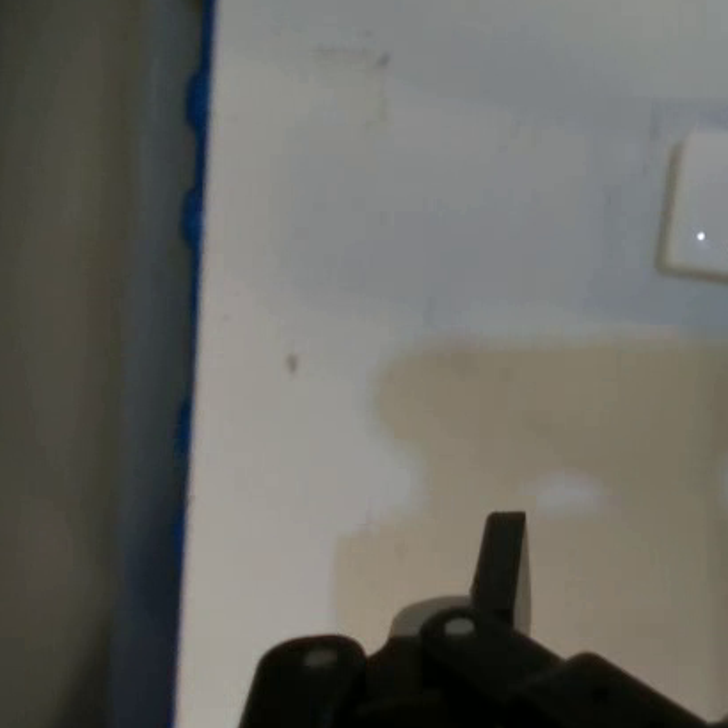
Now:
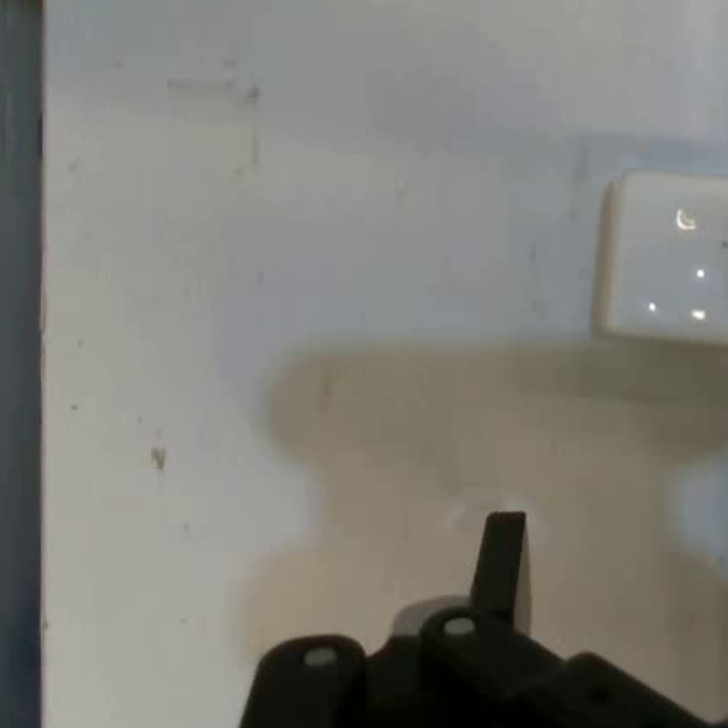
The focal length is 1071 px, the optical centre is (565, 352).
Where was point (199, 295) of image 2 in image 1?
[333, 229]
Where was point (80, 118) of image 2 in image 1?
[241, 78]
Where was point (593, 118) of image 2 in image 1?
[665, 85]
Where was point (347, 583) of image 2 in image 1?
[445, 472]
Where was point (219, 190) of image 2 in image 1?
[351, 142]
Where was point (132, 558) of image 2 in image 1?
[271, 445]
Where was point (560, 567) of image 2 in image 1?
[623, 466]
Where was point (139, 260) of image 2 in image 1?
[285, 198]
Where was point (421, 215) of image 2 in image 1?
[517, 166]
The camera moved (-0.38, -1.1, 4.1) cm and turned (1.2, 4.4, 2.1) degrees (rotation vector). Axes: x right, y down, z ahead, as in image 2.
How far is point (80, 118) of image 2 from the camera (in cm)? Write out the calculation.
Match in image 1: (241, 78)
Lens distortion: small
Corrected for the turn = (241, 78) rotated by (-1.2, -4.4, -2.1) degrees = (141, 109)
Shift in x = 141 − 80 = 61 px
Pixels from centre = 141 − 565 = -424 px
Depth = (focal length × move right − pixels from centre × move ahead) ÷ shift = (1071 × (-0.38) − (-424) × 4.1) ÷ 61 = (-406.98 − (-1738.4)) ÷ 61 = 1331.42 ÷ 61 = 21.8 cm
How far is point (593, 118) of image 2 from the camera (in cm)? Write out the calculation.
Match in image 1: (665, 85)
Lens distortion: small
Corrected for the turn = (665, 85) rotated by (-1.2, -4.4, -2.1) degrees = (573, 108)
Shift in x = 573 − 593 = -20 px
Pixels from centre = 573 − 565 = 8 px
Depth = (focal length × move right − pixels from centre × move ahead) ÷ shift = (1071 × (-0.38) − 8 × 4.1) ÷ (-20) = (-406.98 − 32.8) ÷ (-20) = -439.78 ÷ (-20) = 22.0 cm
